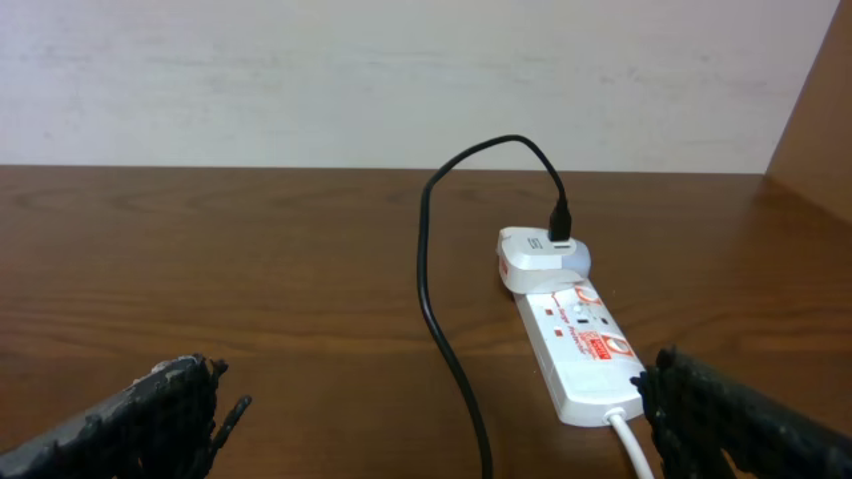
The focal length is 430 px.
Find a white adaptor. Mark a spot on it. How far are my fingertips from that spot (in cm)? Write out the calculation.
Where the fingertips would meet: at (421, 396), depth ≈ 9.5 cm
White adaptor: at (590, 363), depth ≈ 28.4 cm
Ahead = object depth − fingertip depth = 28.4 − 9.5 = 18.9 cm
Right of the fingertips ≈ 11.1 cm
Down from the fingertips ≈ 4.9 cm
Straight-line distance = √(ahead² + right² + down²) = √(18.9² + 11.1² + 4.9²) = 22.5 cm
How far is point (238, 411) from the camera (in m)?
0.267
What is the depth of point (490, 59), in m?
0.551
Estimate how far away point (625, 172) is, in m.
0.636
